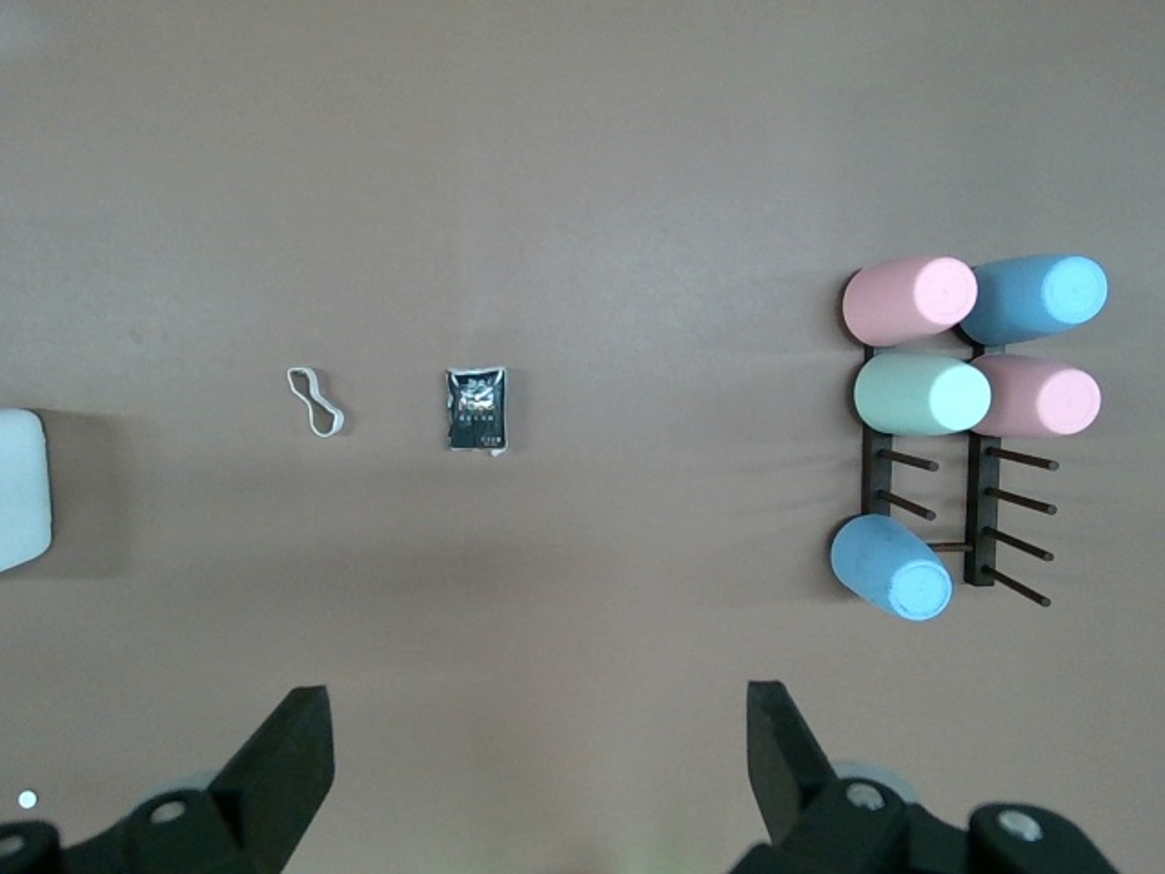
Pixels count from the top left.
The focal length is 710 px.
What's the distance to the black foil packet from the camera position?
Roughly 64.7 centimeters.
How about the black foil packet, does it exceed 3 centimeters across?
Yes.
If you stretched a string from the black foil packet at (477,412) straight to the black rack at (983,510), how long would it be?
Roughly 49.6 centimeters.
